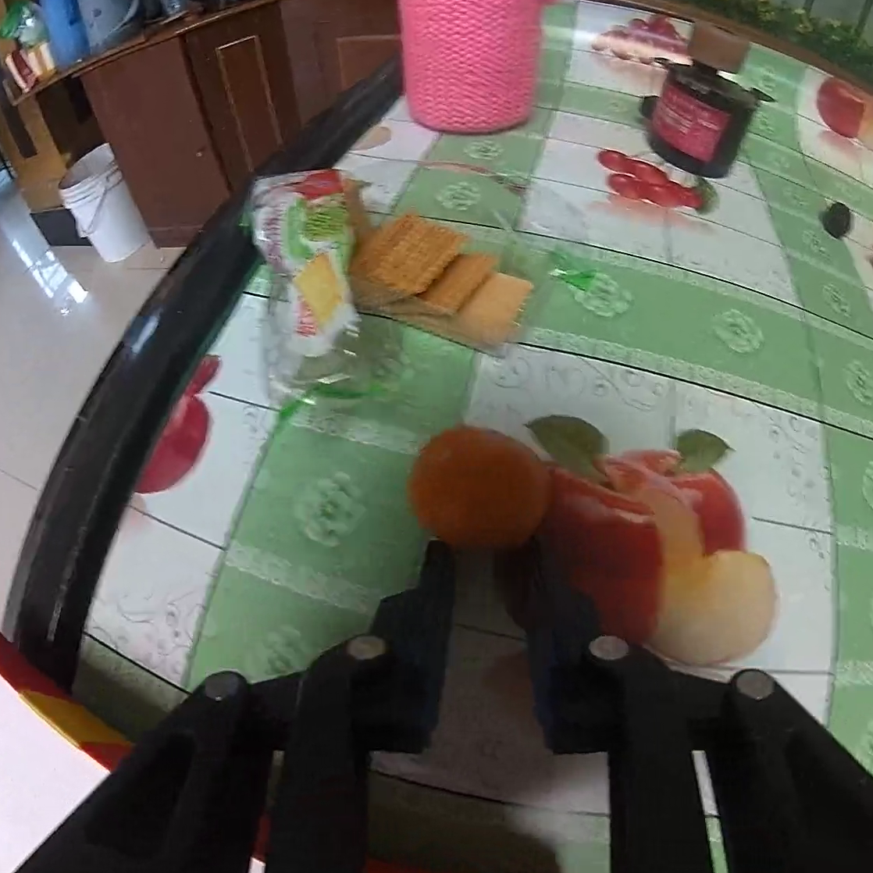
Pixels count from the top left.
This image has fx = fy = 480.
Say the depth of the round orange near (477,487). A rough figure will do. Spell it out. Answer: Five inches
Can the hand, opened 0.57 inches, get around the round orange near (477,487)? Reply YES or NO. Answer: NO
